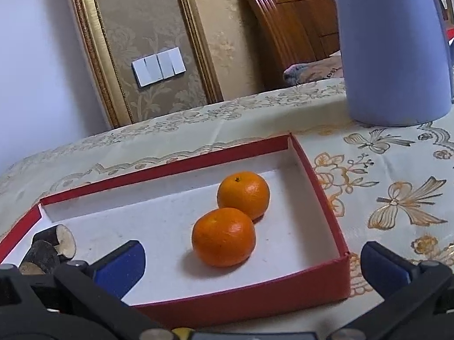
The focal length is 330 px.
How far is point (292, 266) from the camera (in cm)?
20.5
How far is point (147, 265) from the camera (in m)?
0.241
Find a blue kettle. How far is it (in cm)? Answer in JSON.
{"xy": [399, 58], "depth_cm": 33.9}
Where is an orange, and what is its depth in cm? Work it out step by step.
Position in the image: (223, 239)
Edges: (191, 237), (255, 237)
Apparent span = 255 - 191 = 64 px
Actual span ≈ 4.3 cm
Distance = focal length * actual span / apparent span = 330 * 4.3 / 64 = 22.2 cm
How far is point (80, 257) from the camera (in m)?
0.271
